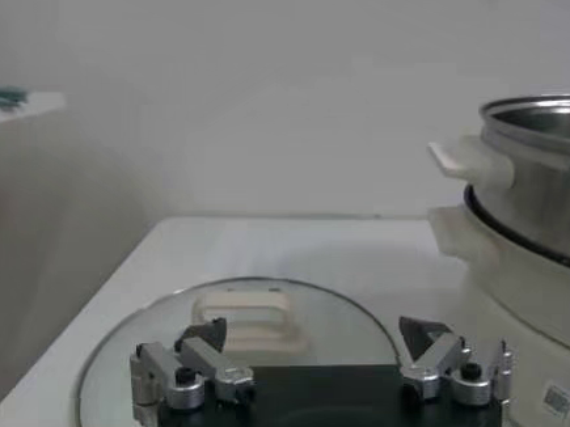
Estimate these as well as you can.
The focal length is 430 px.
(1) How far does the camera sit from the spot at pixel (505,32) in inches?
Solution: 23.2
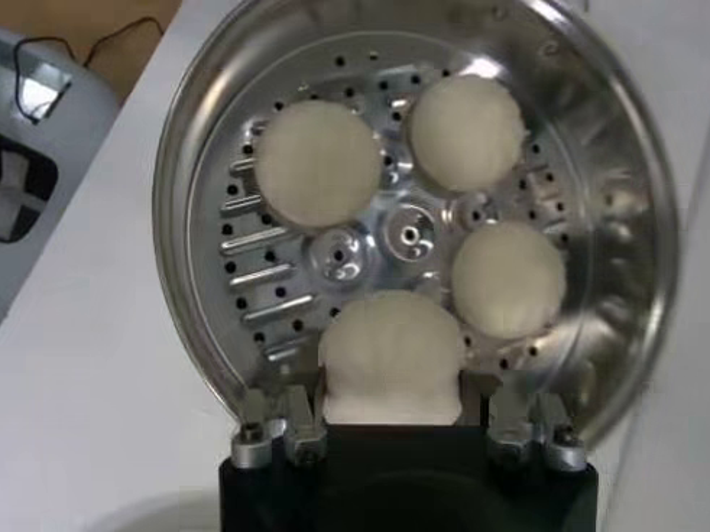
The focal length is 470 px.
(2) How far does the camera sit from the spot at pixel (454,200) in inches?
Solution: 12.8
